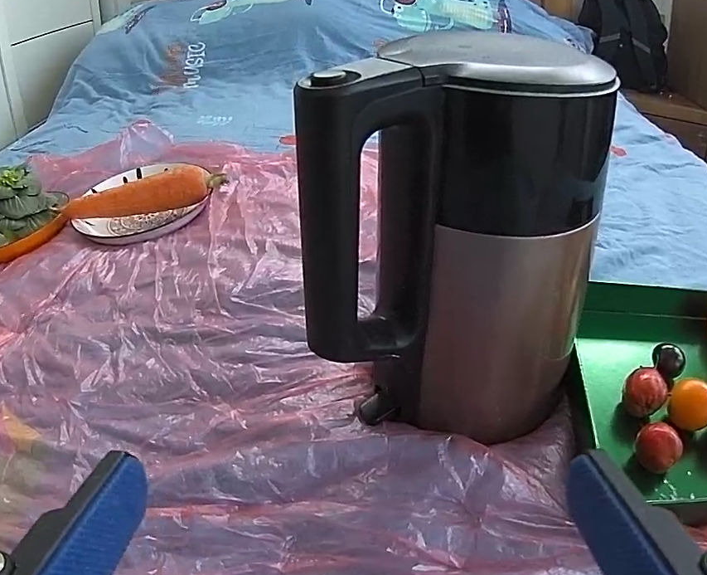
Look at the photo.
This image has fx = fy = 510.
Prompt: Find the distance between the point at (275, 469) and the camera.
Response: Approximately 30.0cm

Prompt: Find the distance between the point at (82, 332) and the camera.
Response: Approximately 41.4cm

Prompt: Find the distance between the point at (247, 170) and the camera.
Response: Approximately 65.6cm

